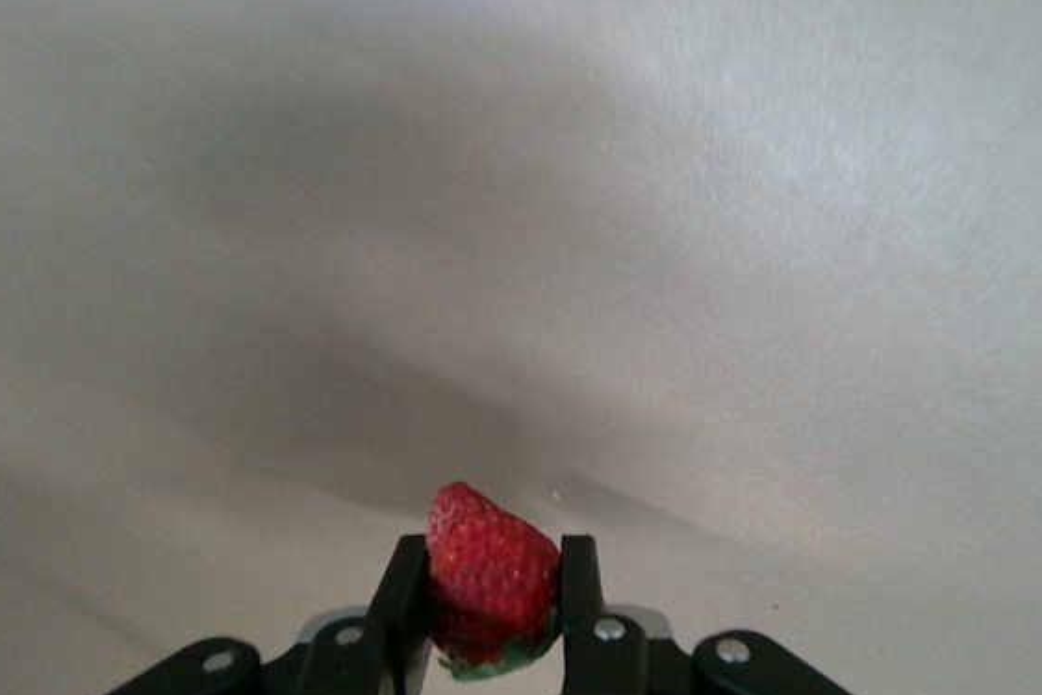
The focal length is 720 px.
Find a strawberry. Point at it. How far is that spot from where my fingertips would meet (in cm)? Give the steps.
Where the fingertips would meet: pixel (498, 582), depth ≈ 16.4 cm
Strawberry: pixel (494, 568), depth ≈ 13.1 cm
Forward = object depth - fingertip depth = 13.1 - 16.4 = -3.3 cm
Right of the fingertips ≈ 0.1 cm
Down from the fingertips ≈ -1.5 cm
Distance = √(forward² + right² + down²) = √((-3.3)² + 0.1² + (-1.5)²) = 3.6 cm
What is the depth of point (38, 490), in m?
0.197
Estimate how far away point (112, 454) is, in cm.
19.3
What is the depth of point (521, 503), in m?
0.189
